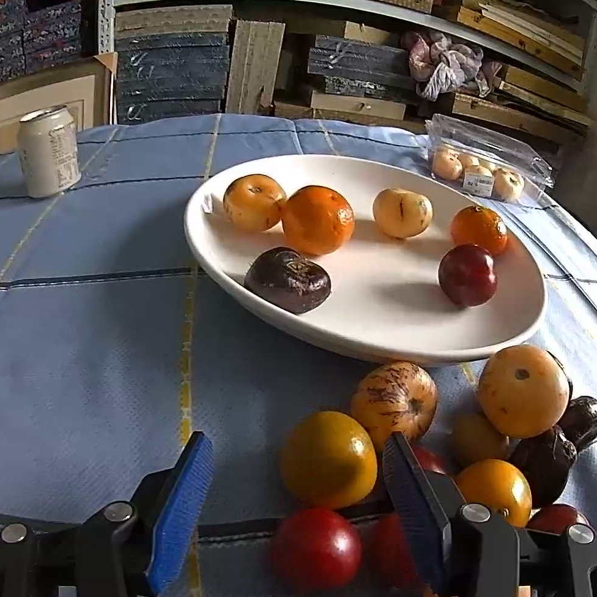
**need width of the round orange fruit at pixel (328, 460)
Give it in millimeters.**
36 millimeters.

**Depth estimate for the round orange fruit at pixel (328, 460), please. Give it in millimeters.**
128 millimeters.

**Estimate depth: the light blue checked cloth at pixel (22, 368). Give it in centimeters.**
16.9 centimeters.

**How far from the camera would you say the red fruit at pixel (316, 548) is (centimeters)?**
11.0 centimeters.

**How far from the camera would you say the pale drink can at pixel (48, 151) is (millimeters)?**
269 millimeters.

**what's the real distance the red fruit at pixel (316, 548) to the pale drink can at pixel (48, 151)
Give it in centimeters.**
38.8 centimeters.

